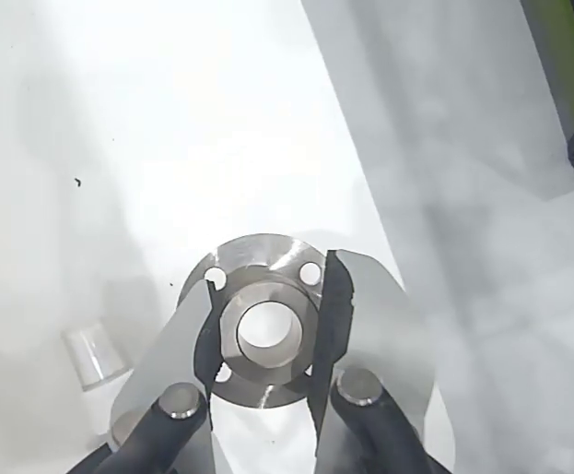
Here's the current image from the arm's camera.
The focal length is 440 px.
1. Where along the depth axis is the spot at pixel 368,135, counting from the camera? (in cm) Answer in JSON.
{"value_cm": 79.3}
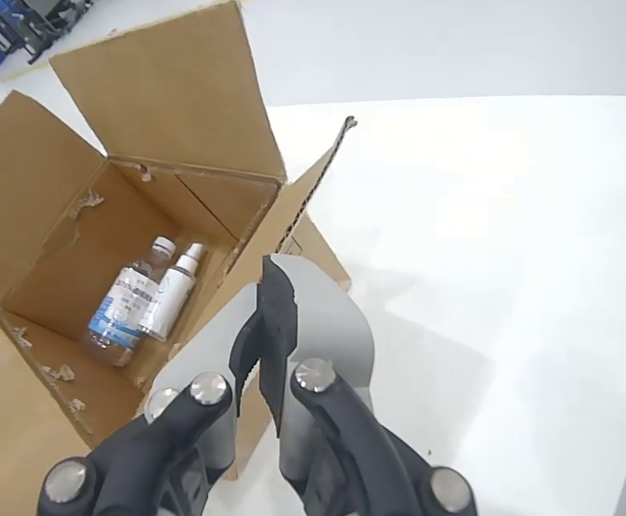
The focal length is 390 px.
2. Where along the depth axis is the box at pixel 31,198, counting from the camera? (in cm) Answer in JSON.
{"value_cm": 42.1}
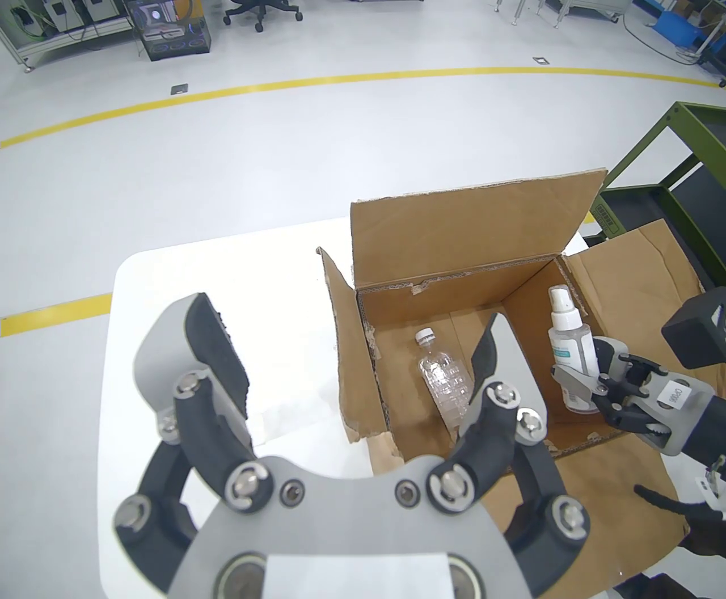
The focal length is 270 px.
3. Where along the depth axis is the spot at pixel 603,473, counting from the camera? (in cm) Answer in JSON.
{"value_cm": 26.4}
